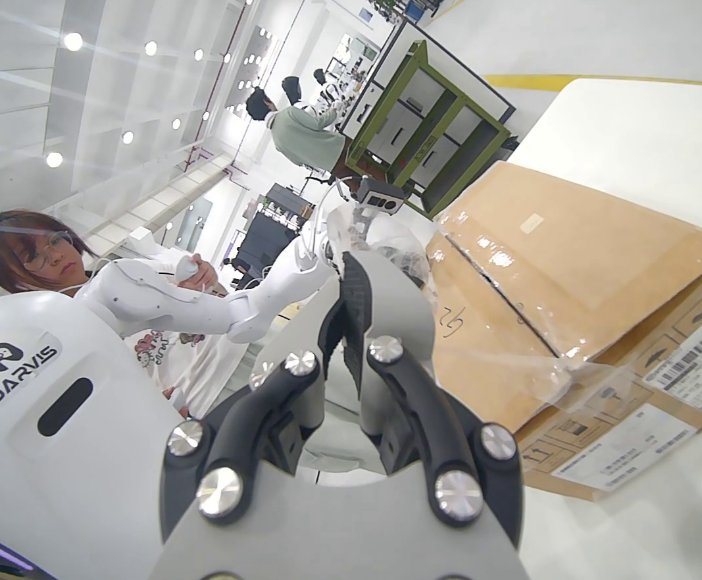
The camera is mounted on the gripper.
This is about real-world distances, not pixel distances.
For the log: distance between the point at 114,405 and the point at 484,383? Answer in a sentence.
A straight line from the point at 114,405 to the point at 484,383 would be 41.3 cm long.
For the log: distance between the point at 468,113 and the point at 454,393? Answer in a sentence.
A straight line from the point at 468,113 to the point at 454,393 would be 169.2 cm long.
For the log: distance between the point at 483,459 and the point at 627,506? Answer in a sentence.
A straight line from the point at 483,459 to the point at 627,506 would be 35.9 cm long.
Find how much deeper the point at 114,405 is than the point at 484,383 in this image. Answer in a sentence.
Along the optical axis, the point at 114,405 is offset behind the point at 484,383 by 7.5 cm.
